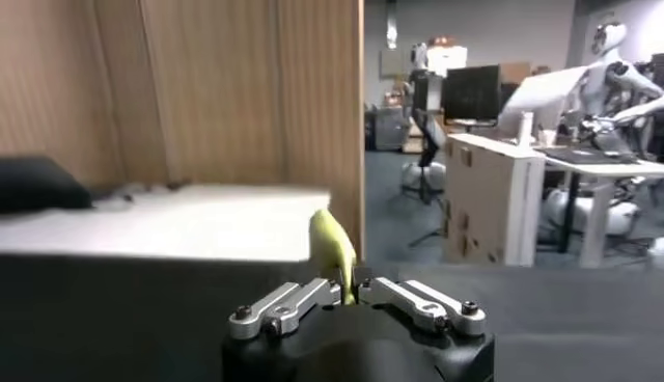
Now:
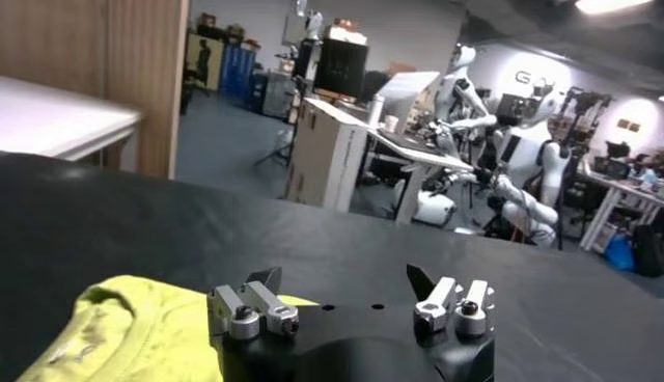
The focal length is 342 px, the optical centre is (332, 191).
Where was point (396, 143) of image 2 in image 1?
[570, 161]
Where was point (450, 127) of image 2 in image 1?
[613, 120]
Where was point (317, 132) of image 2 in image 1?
[478, 169]
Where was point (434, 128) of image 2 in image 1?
[590, 126]
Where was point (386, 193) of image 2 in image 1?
hidden
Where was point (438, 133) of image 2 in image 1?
[596, 131]
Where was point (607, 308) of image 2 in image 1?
out of view
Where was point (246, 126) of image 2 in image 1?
[367, 165]
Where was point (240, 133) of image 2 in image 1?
[364, 174]
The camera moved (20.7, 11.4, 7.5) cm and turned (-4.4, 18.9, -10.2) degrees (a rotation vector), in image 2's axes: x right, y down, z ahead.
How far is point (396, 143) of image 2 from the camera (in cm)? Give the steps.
Same point in image 1: (570, 161)
Lens distortion: small
With the camera's turn undone = (570, 161) rotated by (4.4, -18.9, 10.2) degrees = (434, 168)
Disparity in x = 434 − 396 = 38 px
Pixels from centre = 434 − 332 = 102 px
Depth = (focal length × move right − pixels from centre × move ahead) / disparity = (342 × 20.7 − 102 × 7.5) / 38 = (7079.4 − 765) / 38 = 6314.4 / 38 = 166.2 cm
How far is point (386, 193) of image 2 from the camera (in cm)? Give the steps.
Same point in image 1: hidden, so can't triangulate
Estimated depth ≈ 365.8 cm
